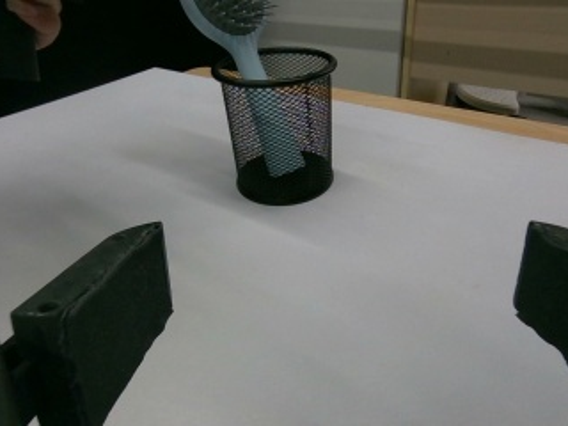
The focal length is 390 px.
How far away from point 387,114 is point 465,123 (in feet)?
0.31

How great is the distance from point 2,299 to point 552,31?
1.43 metres

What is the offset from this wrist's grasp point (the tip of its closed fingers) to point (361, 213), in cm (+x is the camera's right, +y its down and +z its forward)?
(4.2, -0.6, 17.3)

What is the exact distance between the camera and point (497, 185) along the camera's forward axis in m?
0.30

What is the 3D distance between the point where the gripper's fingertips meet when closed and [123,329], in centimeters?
6.2

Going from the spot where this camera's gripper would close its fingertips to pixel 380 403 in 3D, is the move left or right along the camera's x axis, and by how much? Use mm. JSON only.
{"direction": "right", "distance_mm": 27}

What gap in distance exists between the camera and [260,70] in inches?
11.75

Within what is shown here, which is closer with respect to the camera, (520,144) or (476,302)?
(476,302)

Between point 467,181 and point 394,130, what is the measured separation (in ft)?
0.37

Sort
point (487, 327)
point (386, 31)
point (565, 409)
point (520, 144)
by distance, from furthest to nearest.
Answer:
1. point (386, 31)
2. point (520, 144)
3. point (487, 327)
4. point (565, 409)

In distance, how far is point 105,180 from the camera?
0.36m

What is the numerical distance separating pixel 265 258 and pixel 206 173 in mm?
134

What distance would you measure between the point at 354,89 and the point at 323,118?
1401 mm

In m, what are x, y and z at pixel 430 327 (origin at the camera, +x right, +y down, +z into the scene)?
(0.078, 0.061, 0.199)

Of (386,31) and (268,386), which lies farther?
(386,31)

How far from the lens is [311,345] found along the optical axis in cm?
19.8

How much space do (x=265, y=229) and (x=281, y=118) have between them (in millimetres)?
80

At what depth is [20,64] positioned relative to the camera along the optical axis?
0.29 m

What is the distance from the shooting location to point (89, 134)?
17.91 inches

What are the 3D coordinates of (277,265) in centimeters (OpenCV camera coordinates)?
(-0.3, 3.4, 24.9)

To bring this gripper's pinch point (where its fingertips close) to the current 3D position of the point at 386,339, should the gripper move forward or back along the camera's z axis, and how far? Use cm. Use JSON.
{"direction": "forward", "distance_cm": 8.5}

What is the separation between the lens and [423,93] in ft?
5.37

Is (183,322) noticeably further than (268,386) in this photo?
Yes

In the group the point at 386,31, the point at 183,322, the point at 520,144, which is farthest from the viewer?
the point at 386,31

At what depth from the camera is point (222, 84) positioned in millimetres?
269

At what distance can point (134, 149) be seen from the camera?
41.0cm

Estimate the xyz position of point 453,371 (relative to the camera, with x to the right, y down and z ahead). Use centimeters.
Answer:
(8.1, 7.6, 17.8)
